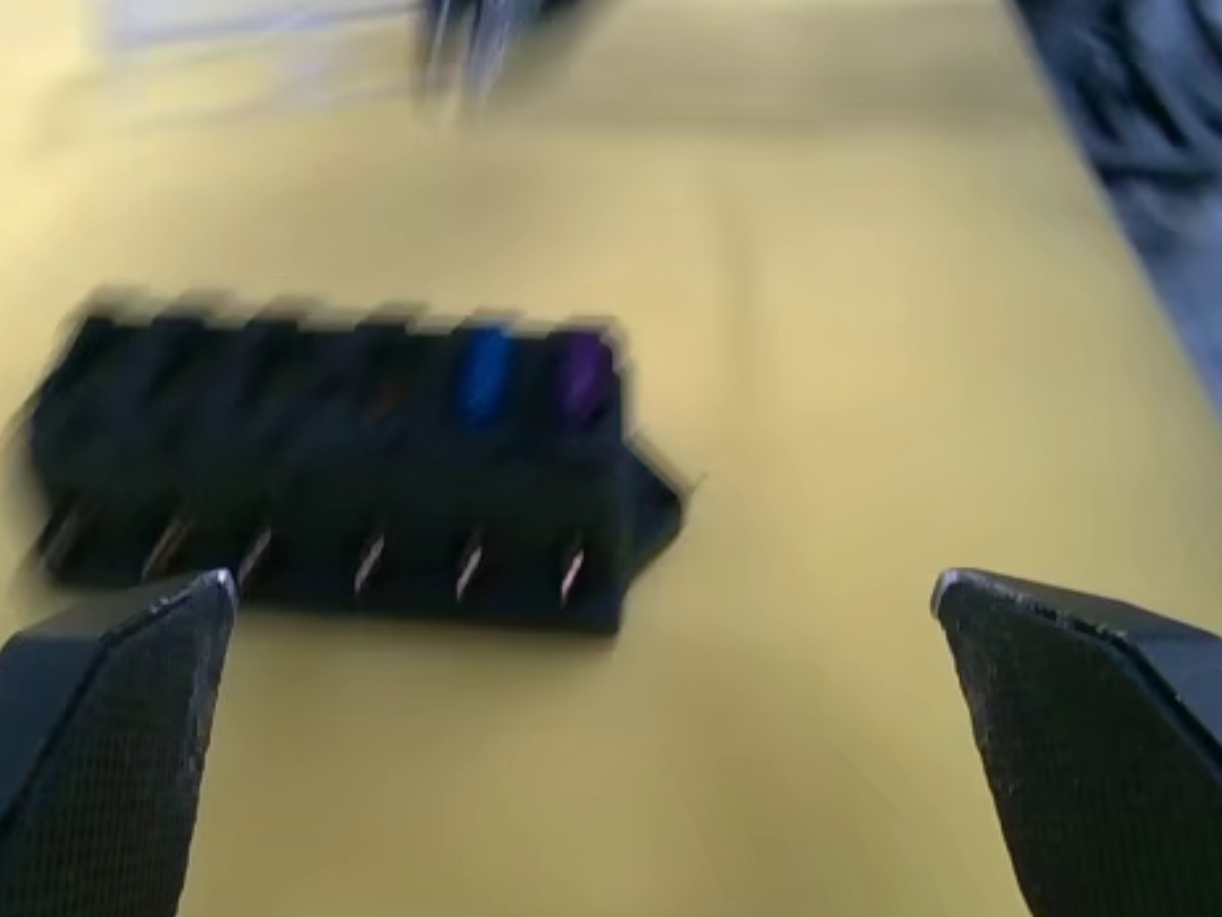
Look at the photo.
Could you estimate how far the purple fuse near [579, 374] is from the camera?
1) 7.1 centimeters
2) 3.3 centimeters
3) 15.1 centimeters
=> 3) 15.1 centimeters
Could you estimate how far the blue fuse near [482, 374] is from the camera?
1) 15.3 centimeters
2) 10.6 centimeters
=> 1) 15.3 centimeters
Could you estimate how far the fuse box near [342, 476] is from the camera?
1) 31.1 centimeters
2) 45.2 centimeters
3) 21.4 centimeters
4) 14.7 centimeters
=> 4) 14.7 centimeters
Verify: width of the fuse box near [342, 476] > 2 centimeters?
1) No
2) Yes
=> 2) Yes
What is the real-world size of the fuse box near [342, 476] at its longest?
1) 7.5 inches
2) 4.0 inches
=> 2) 4.0 inches
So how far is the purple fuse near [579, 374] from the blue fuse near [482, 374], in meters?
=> 0.014 meters
